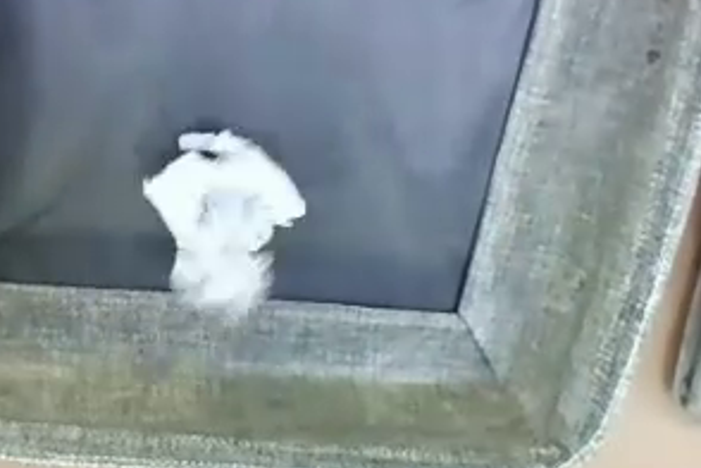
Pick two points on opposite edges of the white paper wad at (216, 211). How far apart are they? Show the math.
Real span ≈ 6.4 cm
Endpoints: (179, 294), (249, 140)
Span in the image = √((249 - 179)² + (294 - 140)²) = 169 px
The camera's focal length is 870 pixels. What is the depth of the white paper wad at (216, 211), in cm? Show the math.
Distance = focal length · real span / span in the image = 870 · 6.4 / 169 = 32.9 cm
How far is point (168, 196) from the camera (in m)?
0.30
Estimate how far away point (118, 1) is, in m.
0.28
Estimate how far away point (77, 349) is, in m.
0.34
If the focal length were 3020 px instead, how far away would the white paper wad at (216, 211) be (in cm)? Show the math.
Distance = focal length · real span / span in the image = 3020 · 6.4 / 169 = 114.4 cm
